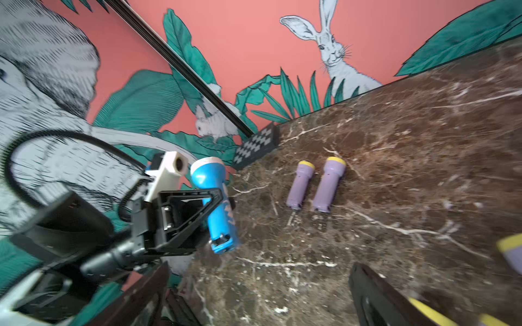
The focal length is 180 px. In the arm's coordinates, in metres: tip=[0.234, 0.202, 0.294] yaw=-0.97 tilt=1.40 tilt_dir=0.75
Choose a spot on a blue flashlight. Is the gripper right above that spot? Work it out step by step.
Blue flashlight: at (220, 229)
Where the gripper would land: below the image
Offset right in the image ≈ -0.088 m
Offset up in the image ≈ 0.077 m
Image right, in the arm's axes = (cos(yaw), sin(yaw)) = (cos(-0.97), sin(-0.97)) = (0.565, -0.825)
Image up, in the arm's axes = (-sin(yaw), cos(yaw)) = (0.825, 0.565)
Move = offset right * image right + offset up * image up = -0.088 * (0.565, -0.825) + 0.077 * (0.825, 0.565) = (0.014, 0.116) m
Target = tip + move = (0.234, 0.202) + (0.014, 0.116) = (0.248, 0.318) m
Distance to move = sqrt(0.014^2 + 0.116^2) = 0.117 m
Lined up (within 0.02 m)? 0.117 >= 0.02, so no
